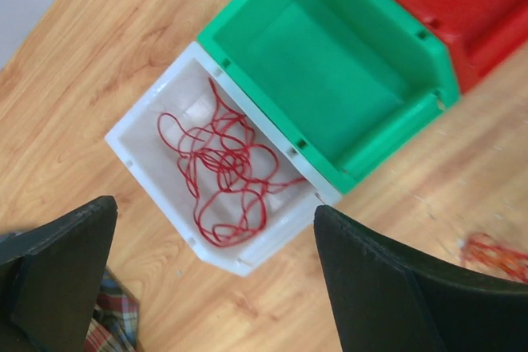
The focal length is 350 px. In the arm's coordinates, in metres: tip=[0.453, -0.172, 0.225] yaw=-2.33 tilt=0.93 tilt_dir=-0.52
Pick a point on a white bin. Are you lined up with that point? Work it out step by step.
White bin: at (180, 96)
Where the gripper would land if lowered vertically: (280, 186)
Offset right in the image: about -0.090 m
Offset up in the image: about 0.086 m
Image right, in the arm's axes = (cos(yaw), sin(yaw)) = (cos(-2.33), sin(-2.33)) = (-0.688, -0.725)
Image up, in the arm's axes = (-sin(yaw), cos(yaw)) = (0.725, -0.688)
Move = offset right * image right + offset up * image up = -0.090 * (-0.688, -0.725) + 0.086 * (0.725, -0.688) = (0.124, 0.006) m
New position = tip + move = (0.453, -0.172) + (0.124, 0.006) = (0.577, -0.166) m
Distance to move = sqrt(0.124^2 + 0.006^2) = 0.124 m
Lined up (within 0.02 m)? 0.124 >= 0.02, so no
